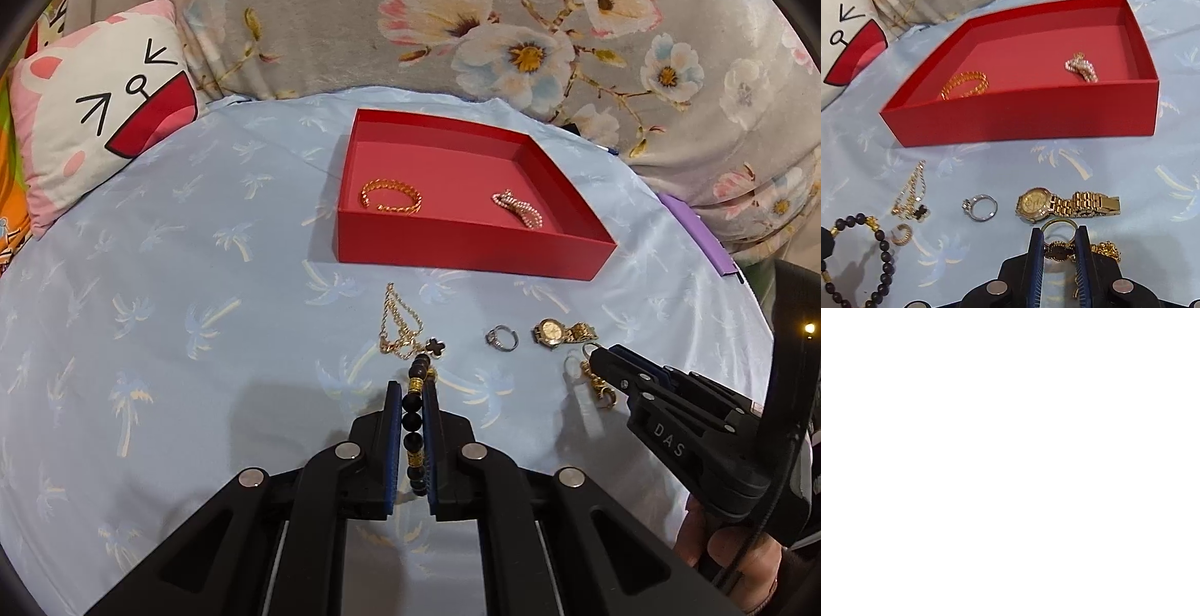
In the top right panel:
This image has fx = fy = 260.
Need depth of the point at <845, 171> from the camera. Give it in m. Round it. Tell me briefly. Estimated at 0.28 meters.
From where the camera is, is the point at <1175, 227> the more distant one compared to the point at <1092, 120>? Reply YES or NO. NO
distance from camera to the point at <1031, 49>, in m? Round it. Tell me briefly. Estimated at 0.34 meters.
If I'm looking through this camera, how far away is the point at <1103, 242>, in m? Round it. Tell me briefly. It's 0.14 meters away.
How distant is the point at <1175, 227> from the point at <834, 204>, in m? Round it. Tell me briefly. I get 0.32 meters.
I'm trying to figure out if the point at <834, 204> or the point at <883, 293> is closer to the camera. Which? Tell me briefly. The nearer one is the point at <883, 293>.
In the actual world, the point at <1092, 120> is how far from the point at <845, 171>, in m? Round it. Tell me briefly. It comes to 0.28 meters.
If I drew a straight line from the point at <1031, 49> to the point at <883, 293>, how long would it be, in m? Round it. Tell me briefly. Around 0.32 meters.
